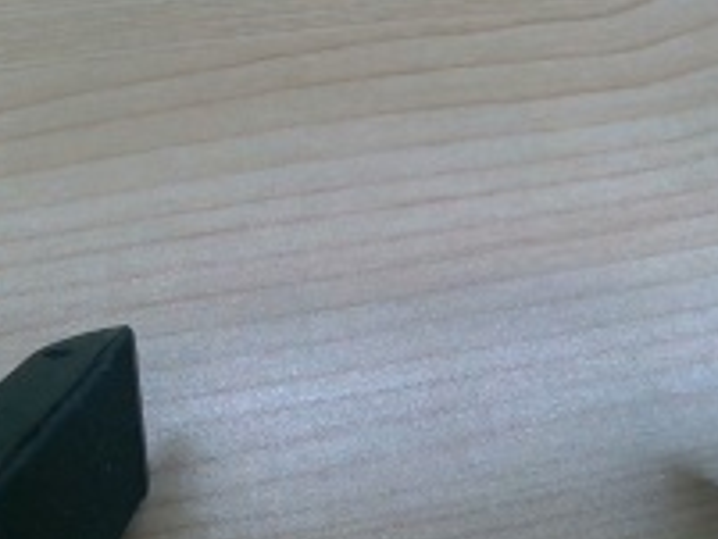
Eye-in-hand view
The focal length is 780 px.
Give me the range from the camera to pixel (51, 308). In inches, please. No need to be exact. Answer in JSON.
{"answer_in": 5}
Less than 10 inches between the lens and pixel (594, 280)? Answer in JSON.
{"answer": true}
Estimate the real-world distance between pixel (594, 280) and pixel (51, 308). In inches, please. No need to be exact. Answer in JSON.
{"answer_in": 3}
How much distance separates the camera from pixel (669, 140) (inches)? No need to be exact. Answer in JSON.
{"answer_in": 5}
